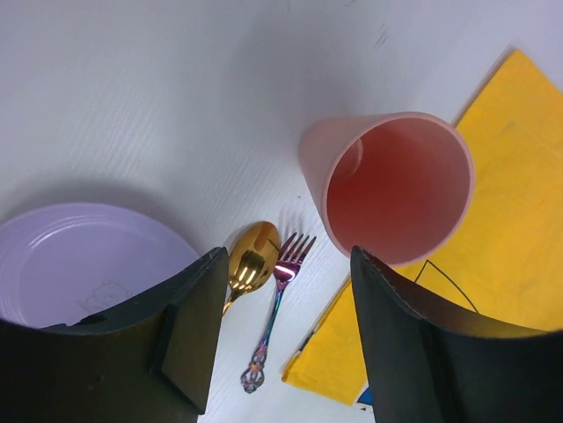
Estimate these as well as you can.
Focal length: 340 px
Prompt: how much to nudge the hand left or right for the spoon
Answer in m. Round it.
Response: Left: 0.03 m.

Prompt: 0.04 m forward along the gripper axis — would that still leave it short of the spoon?
Response: Yes.

Prompt: Is it a move to the right to line the TCP up with the yellow cloth located at [503, 256]?
Response: Yes.

